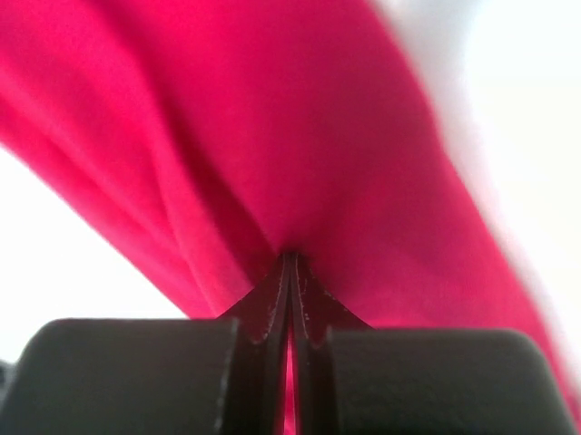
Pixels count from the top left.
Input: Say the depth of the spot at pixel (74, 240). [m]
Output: Approximately 0.202m.
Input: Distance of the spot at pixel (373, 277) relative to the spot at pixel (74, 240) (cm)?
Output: About 16.9cm apart.
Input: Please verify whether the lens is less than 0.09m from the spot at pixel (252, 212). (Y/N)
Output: N
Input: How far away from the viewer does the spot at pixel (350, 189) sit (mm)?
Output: The depth is 126mm.
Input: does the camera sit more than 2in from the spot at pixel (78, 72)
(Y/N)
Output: Y
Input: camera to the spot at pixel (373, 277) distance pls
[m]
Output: 0.142m or so.
